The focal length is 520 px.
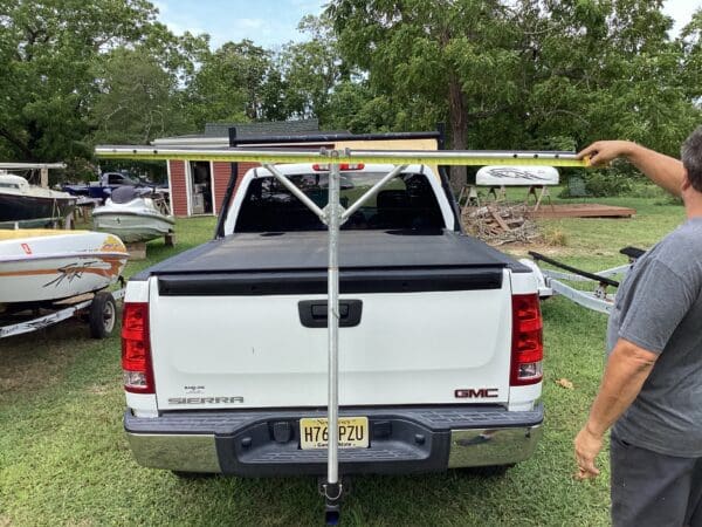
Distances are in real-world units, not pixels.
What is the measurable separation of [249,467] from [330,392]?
540 millimetres

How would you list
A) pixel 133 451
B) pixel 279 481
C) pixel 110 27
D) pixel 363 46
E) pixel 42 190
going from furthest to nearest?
pixel 110 27 > pixel 363 46 > pixel 42 190 > pixel 279 481 > pixel 133 451

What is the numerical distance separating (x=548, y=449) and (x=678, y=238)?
2.43m

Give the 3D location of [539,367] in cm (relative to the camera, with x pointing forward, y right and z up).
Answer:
(246, 89, -49)

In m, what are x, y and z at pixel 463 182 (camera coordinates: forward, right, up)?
(18.25, 3.93, 2.83)

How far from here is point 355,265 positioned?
2.43m

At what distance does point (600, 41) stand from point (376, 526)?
17678mm

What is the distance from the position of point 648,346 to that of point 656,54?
18419 millimetres

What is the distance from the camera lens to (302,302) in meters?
2.36

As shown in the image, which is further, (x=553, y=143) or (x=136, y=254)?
(x=553, y=143)

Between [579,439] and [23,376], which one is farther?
[23,376]

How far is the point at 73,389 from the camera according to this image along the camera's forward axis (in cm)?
463

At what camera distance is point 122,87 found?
1043 inches

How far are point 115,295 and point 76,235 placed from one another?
2.80 ft

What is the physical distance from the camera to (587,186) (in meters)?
29.8

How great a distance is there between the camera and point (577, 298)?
17.7ft

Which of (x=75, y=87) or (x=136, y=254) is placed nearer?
(x=136, y=254)

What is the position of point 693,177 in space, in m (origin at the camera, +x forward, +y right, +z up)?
(1.58, 1.03, 0.26)

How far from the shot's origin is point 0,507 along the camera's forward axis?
3.02 metres

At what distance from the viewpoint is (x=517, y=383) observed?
2.42 meters

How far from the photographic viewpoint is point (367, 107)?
78.7 feet

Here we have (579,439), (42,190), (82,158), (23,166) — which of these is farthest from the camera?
(82,158)

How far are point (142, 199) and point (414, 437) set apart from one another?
37.2ft
